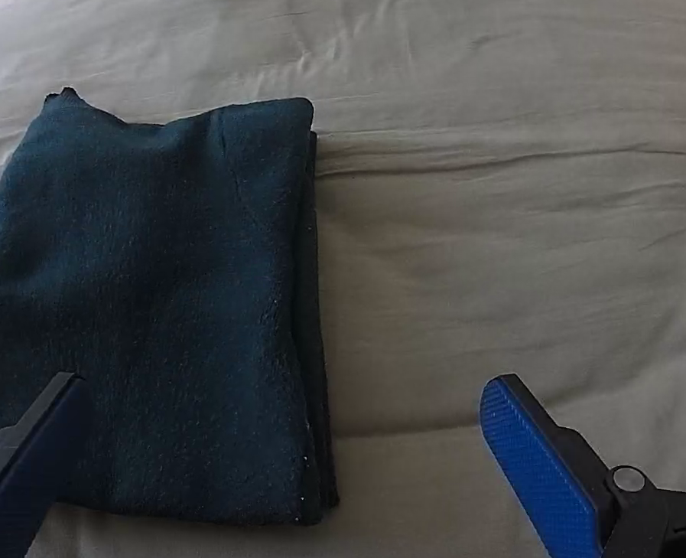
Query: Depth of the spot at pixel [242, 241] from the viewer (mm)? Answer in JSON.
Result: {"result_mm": 241}
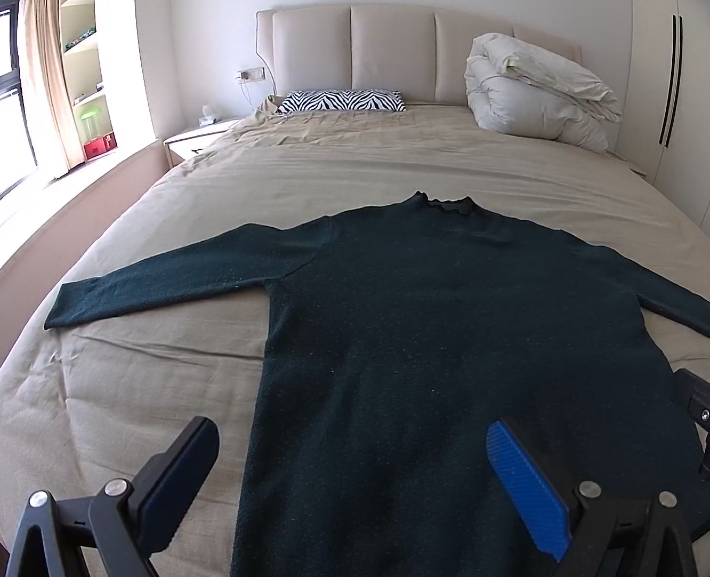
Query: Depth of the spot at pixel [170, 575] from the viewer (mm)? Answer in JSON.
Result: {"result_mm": 137}
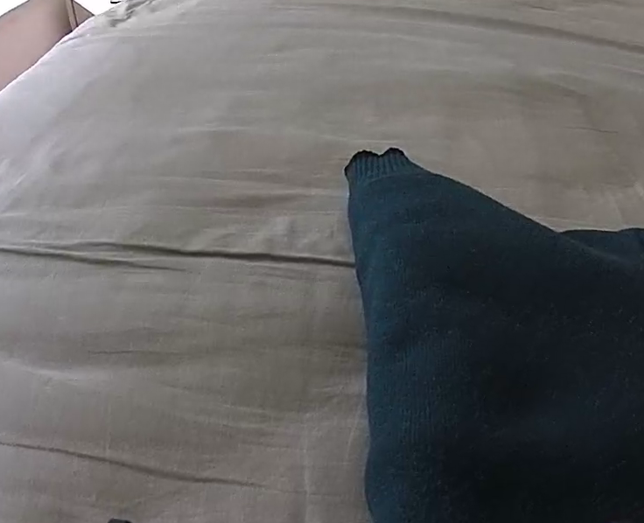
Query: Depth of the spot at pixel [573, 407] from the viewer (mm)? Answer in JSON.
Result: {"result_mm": 188}
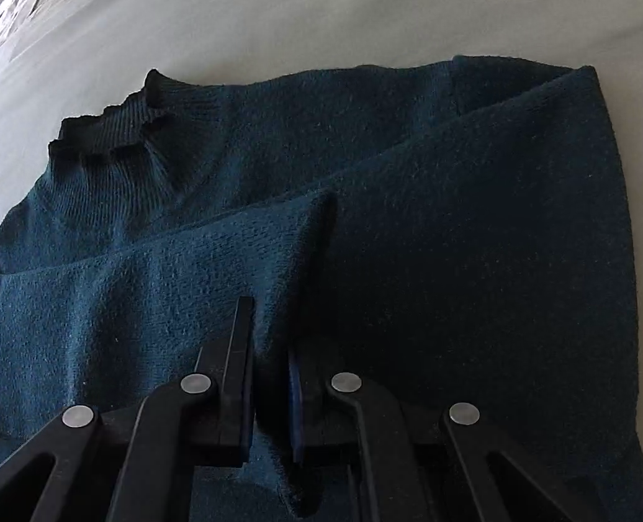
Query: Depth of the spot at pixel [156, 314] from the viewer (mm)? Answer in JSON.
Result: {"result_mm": 155}
